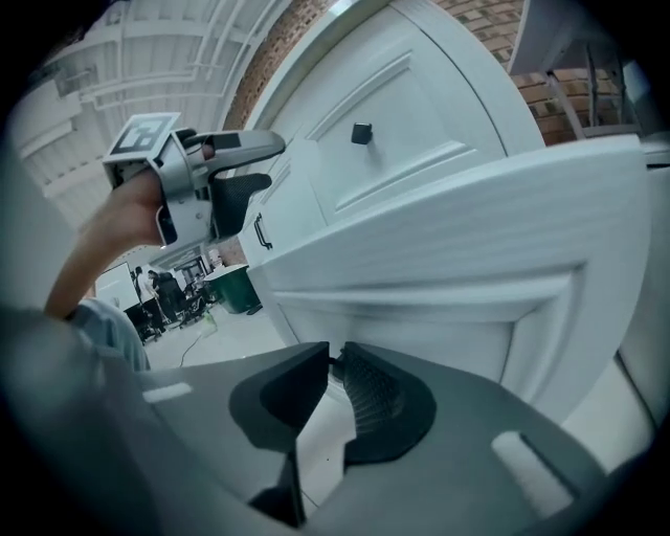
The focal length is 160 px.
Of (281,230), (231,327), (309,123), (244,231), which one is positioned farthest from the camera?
(231,327)

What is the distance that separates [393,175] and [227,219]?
22.8cm

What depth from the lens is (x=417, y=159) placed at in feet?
0.526

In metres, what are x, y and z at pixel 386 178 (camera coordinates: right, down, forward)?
(0.067, -0.119, 0.193)

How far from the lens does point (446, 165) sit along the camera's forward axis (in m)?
0.138

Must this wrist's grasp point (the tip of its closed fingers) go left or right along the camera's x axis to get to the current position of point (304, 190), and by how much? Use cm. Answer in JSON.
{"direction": "left", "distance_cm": 6.1}

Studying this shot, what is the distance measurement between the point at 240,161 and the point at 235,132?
0.103 feet

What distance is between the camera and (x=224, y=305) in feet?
5.583

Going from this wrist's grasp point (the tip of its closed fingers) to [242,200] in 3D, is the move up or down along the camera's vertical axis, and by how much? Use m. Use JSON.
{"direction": "up", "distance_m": 0.146}

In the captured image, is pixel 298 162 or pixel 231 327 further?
pixel 231 327

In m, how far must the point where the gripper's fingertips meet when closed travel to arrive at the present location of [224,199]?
0.216

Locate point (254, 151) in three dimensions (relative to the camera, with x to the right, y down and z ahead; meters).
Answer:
(-0.082, -0.115, 0.127)

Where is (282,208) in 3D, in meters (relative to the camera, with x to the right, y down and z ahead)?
(-0.141, -0.147, 0.381)

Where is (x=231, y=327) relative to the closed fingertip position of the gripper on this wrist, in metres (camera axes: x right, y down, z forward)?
(-1.049, 0.561, 1.255)

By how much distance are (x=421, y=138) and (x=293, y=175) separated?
0.258 metres

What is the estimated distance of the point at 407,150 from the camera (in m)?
0.163

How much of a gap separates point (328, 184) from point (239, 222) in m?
0.162

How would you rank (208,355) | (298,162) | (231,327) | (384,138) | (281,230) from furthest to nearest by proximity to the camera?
(231,327) → (208,355) → (281,230) → (298,162) → (384,138)

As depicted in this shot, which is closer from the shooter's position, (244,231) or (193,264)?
(244,231)

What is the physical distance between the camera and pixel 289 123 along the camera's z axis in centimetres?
25.6

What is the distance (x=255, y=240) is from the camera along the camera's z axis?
0.571m

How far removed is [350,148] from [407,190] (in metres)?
0.114

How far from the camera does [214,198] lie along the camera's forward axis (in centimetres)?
16.7

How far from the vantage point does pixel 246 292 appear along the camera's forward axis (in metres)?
1.671

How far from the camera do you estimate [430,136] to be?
139 mm

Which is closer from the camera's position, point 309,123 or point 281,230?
point 309,123

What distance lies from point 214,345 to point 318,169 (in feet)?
5.115
